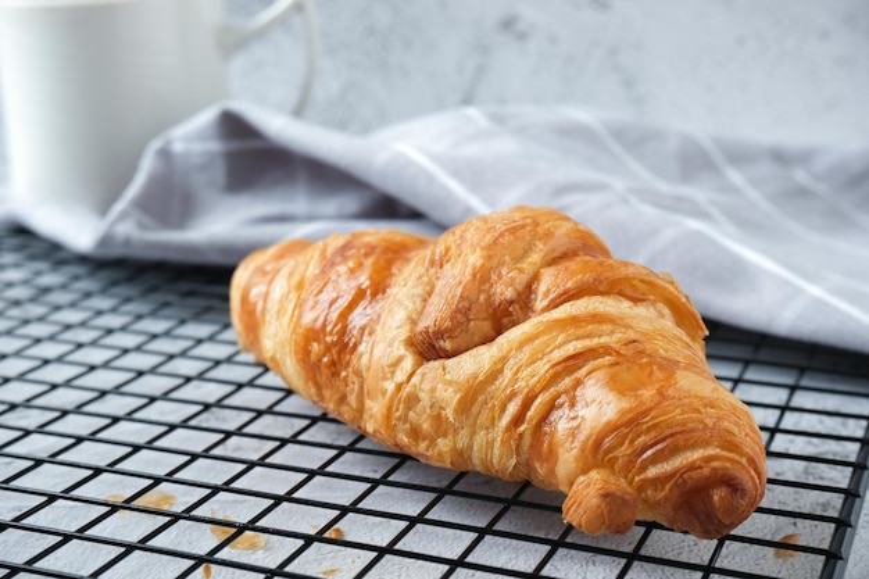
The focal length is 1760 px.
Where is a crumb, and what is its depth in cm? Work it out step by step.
Position in the image: (149, 499)
Edge pixels: (106, 497), (176, 500)
Size in pixels = sqrt((176 - 106)^2 + (500 - 497)^2) = 70 px
True size: about 1.8 cm
Depth = focal length * true size / size in pixels = 1760 * 1.8 / 70 = 45.3 cm
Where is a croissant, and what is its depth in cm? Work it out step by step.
Position in the image: (514, 365)
Edge pixels: (239, 265), (764, 457)
Size in pixels = sqrt((764 - 239)^2 + (457 - 265)^2) = 559 px
True size: about 13.3 cm
Depth = focal length * true size / size in pixels = 1760 * 13.3 / 559 = 41.9 cm
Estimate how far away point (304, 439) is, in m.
0.47
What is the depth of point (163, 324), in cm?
56.3
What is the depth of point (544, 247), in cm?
43.2
